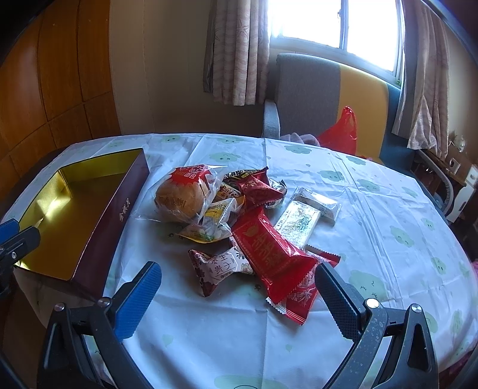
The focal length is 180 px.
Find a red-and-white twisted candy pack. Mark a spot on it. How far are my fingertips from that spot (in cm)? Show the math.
Where the fingertips would meet: at (239, 259), depth: about 12.9 cm
Red-and-white twisted candy pack: at (220, 266), depth: about 17.6 cm
Ahead = object depth - fingertip depth = 17.6 - 12.9 = 4.7 cm
Right of the fingertips: about -1.8 cm
Down from the fingertips: about 2.1 cm
Straight-line distance = sqrt(ahead^2 + right^2 + down^2) = sqrt(4.7^2 + (-1.8)^2 + 2.1^2) = 5.5 cm
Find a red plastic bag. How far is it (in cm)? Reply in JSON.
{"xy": [340, 128], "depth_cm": 61.2}
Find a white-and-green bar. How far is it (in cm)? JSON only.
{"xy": [298, 222], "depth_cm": 24.1}
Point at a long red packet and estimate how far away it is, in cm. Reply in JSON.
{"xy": [269, 254], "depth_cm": 19.3}
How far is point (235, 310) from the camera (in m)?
0.166
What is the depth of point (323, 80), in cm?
78.5
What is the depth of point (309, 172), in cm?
36.3
